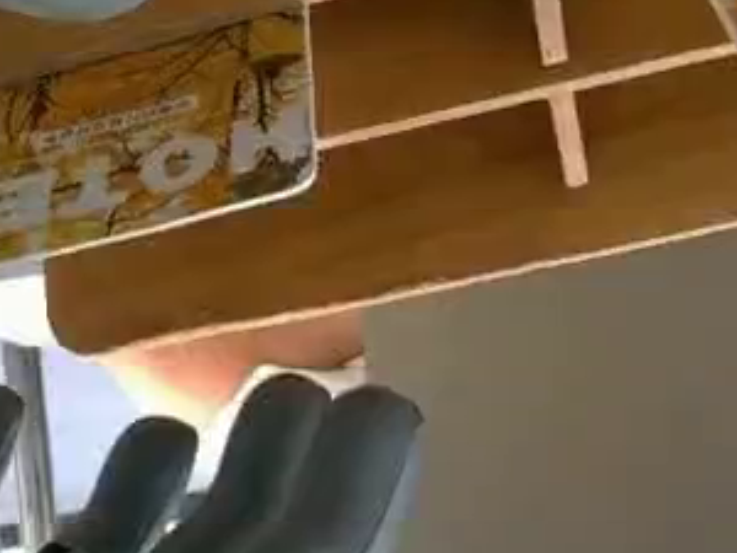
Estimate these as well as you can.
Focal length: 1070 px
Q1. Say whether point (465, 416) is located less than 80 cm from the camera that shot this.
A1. Yes

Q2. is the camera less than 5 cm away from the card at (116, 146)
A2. No

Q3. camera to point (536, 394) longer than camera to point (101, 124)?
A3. Yes

